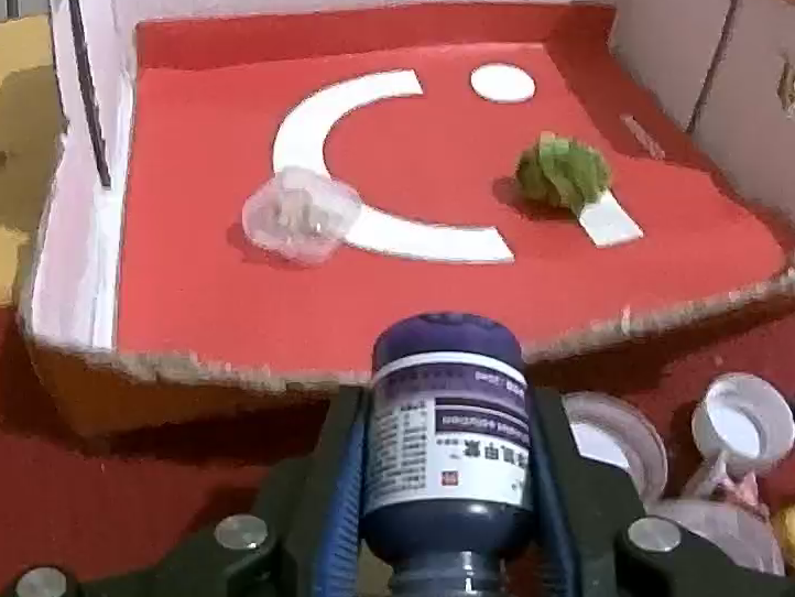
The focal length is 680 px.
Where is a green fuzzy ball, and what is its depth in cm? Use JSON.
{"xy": [563, 167], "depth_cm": 25.0}
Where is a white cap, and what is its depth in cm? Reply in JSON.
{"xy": [741, 421], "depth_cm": 19.4}
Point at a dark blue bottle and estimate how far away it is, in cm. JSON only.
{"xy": [449, 454], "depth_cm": 9.5}
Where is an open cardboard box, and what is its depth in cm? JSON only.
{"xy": [181, 378], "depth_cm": 13.9}
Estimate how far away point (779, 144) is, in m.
0.267
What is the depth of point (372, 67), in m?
0.329
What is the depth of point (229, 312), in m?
0.203
